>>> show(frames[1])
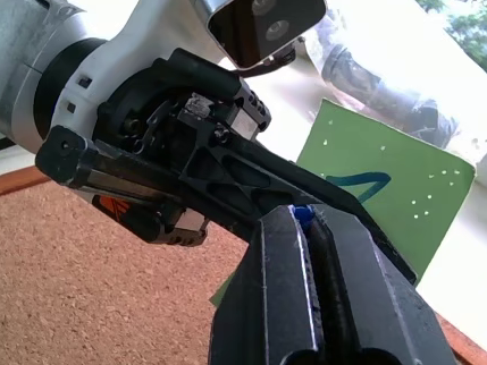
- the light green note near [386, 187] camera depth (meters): 0.139
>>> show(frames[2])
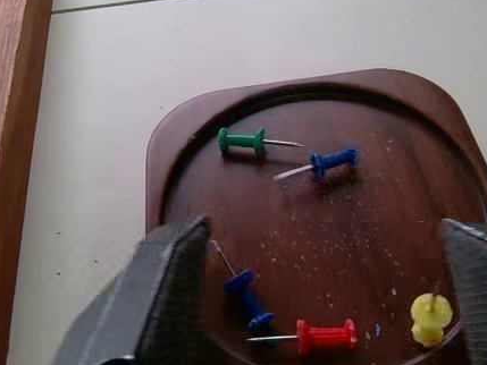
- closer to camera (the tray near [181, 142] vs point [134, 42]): tray near [181, 142]
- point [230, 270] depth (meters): 0.125
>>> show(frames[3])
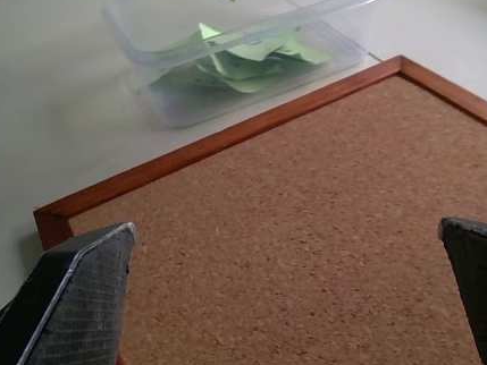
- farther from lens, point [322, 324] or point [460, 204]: point [460, 204]
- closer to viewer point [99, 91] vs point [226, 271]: point [226, 271]
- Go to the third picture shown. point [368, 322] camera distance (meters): 0.199
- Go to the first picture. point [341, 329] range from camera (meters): 0.061
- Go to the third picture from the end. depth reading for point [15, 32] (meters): 0.171
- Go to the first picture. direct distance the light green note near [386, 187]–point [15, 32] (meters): 0.146
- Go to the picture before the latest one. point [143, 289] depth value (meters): 0.068
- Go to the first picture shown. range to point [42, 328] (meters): 0.222
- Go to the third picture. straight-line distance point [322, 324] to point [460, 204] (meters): 0.108
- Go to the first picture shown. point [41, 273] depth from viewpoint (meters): 0.248
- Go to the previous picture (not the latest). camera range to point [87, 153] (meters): 0.151
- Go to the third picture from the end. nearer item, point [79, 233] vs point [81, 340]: point [81, 340]
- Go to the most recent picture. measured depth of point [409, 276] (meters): 0.214
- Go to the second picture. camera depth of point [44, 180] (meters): 0.147
